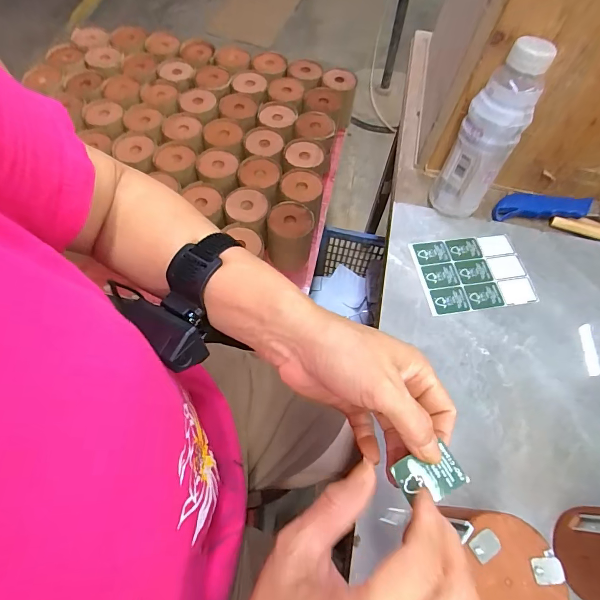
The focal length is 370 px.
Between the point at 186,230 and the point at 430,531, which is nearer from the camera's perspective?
the point at 430,531

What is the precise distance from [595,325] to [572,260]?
9.3 centimetres

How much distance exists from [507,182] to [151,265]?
1.621 ft

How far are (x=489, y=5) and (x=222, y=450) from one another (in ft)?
1.696

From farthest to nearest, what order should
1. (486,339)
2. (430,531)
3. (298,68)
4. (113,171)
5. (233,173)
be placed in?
1. (298,68)
2. (233,173)
3. (486,339)
4. (113,171)
5. (430,531)

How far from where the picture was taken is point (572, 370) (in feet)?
1.356

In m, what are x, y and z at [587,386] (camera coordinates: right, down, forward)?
(0.313, 0.094, 0.405)

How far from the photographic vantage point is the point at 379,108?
1.593 m

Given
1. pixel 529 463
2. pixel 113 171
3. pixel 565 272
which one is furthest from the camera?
pixel 565 272

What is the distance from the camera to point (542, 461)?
0.372 meters

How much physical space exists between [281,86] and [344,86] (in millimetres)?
144

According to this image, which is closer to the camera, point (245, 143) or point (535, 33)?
point (535, 33)

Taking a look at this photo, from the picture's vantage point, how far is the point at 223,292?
0.883ft

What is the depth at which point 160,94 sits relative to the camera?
822 mm

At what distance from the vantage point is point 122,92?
82.5cm

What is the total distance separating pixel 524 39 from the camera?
0.366 m

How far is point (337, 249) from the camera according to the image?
1.067 meters

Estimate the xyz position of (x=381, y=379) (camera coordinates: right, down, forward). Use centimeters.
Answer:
(4.9, 4.7, 22.3)

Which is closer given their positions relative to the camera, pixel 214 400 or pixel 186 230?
pixel 186 230

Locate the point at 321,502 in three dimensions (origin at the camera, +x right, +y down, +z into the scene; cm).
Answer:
(1.2, 11.4, 21.0)

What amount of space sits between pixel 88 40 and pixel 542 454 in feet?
3.846

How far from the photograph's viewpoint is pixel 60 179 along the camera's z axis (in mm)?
222

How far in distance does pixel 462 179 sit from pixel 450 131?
8.4 centimetres
